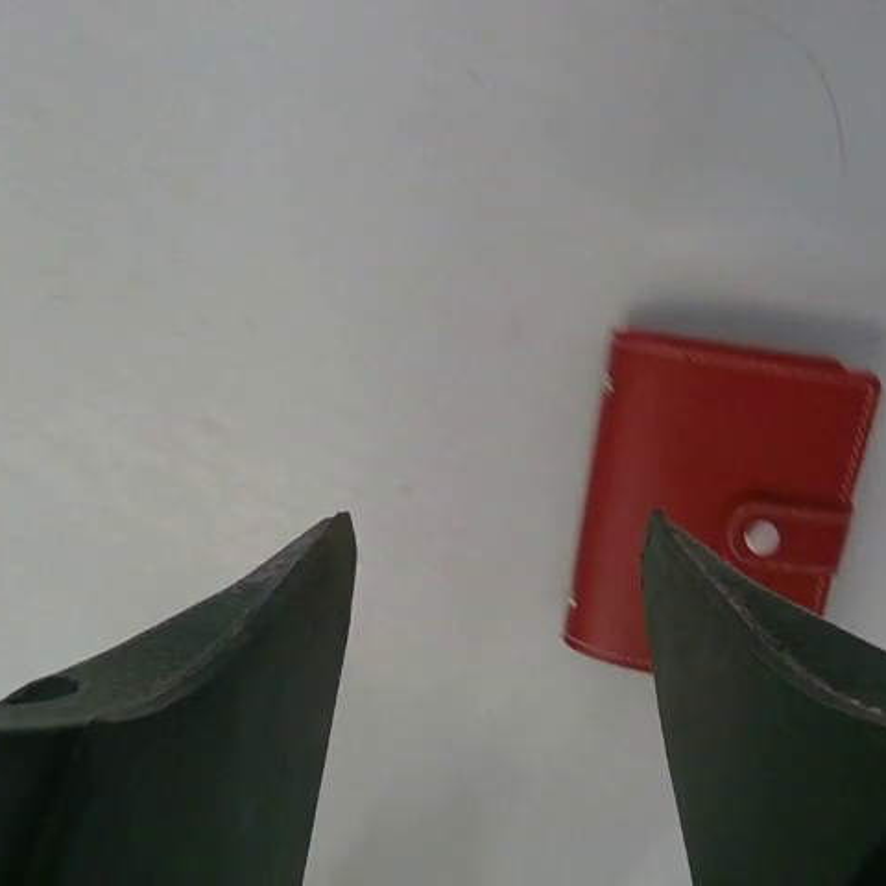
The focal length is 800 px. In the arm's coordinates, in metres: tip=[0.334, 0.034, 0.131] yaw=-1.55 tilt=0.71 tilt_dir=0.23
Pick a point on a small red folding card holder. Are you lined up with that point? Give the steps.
Small red folding card holder: at (733, 423)
Going straight down, the gripper lands at: (555, 424)
Error right in the picture ≈ 0.054 m
Error up in the picture ≈ 0.006 m
Picture right, in the arm's axes = (cos(yaw), sin(yaw)) = (cos(-1.55), sin(-1.55)) = (0.021, -1.000)
Picture up, in the arm's axes = (-sin(yaw), cos(yaw)) = (1.000, 0.021)
Move = error right · picture right + error up · picture up = 0.054 · (0.021, -1.000) + 0.006 · (1.000, 0.021) = (0.007, -0.054) m
Target = tip + move = (0.334, 0.034) + (0.007, -0.054) = (0.341, -0.020) m
Length of the move = √(0.007² + (-0.054)²) = 0.054 m
Lined up (within 0.02 m)? 0.054 ≥ 0.02, so no
